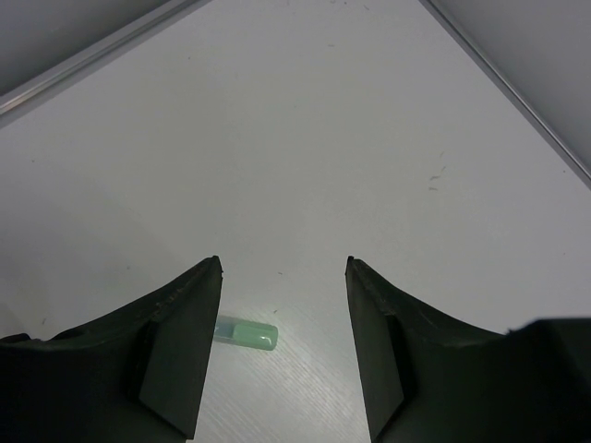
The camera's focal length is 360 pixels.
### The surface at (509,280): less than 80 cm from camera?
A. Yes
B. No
A.

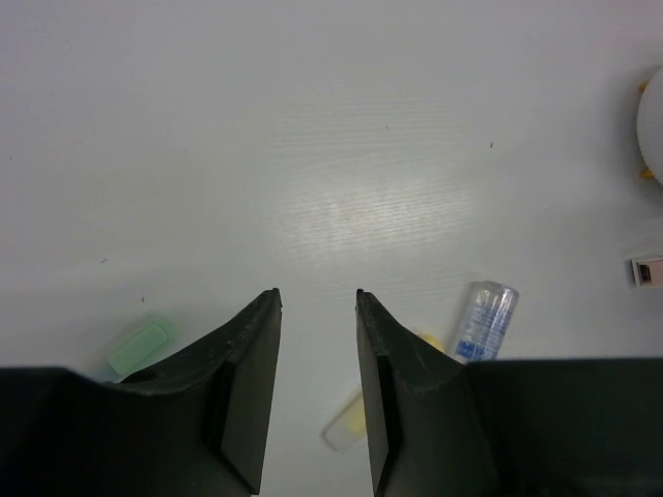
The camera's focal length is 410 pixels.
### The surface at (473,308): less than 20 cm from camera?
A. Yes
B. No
B.

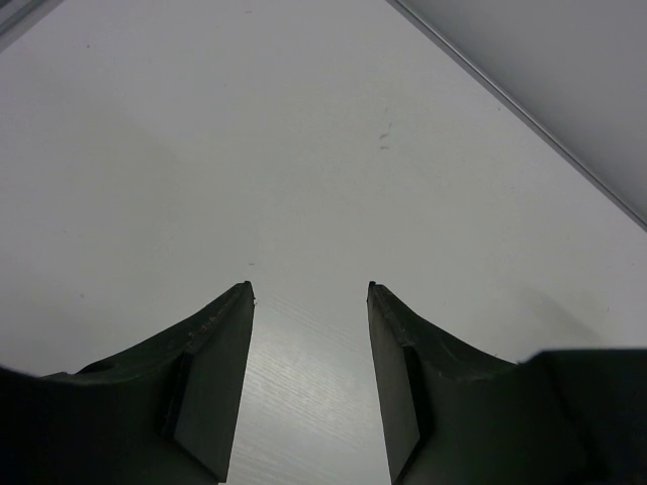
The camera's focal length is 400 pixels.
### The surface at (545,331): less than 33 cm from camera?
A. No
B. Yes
A.

